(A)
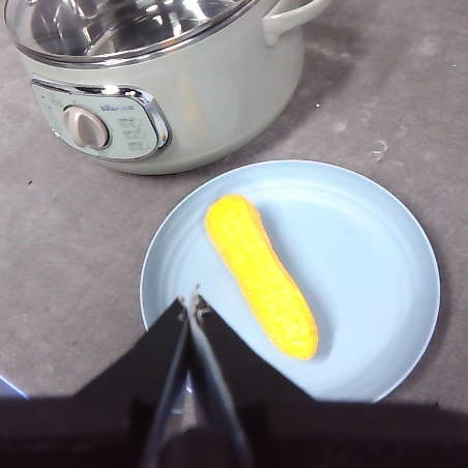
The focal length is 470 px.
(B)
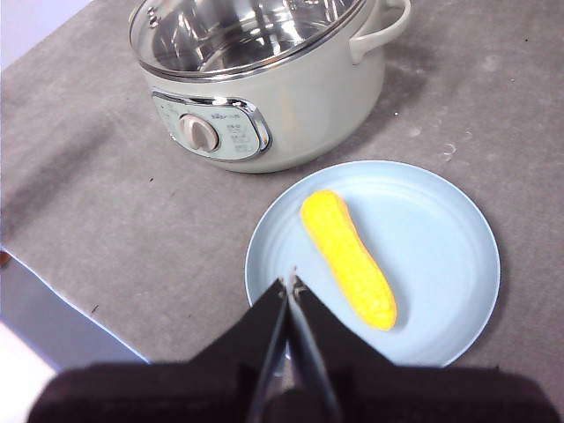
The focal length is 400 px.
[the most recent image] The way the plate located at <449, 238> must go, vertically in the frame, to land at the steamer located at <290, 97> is up.
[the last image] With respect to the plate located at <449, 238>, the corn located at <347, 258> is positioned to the left in the frame.
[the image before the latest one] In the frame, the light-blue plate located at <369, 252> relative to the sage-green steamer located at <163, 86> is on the right.
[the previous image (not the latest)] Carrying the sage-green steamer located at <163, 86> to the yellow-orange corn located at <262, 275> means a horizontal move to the right in the frame.
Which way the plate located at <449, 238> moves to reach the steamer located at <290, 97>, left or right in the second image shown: left.
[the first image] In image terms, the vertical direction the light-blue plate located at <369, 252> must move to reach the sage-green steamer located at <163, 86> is up.
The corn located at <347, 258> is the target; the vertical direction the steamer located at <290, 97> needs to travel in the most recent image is down.
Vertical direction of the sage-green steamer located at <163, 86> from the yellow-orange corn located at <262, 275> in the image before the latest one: up
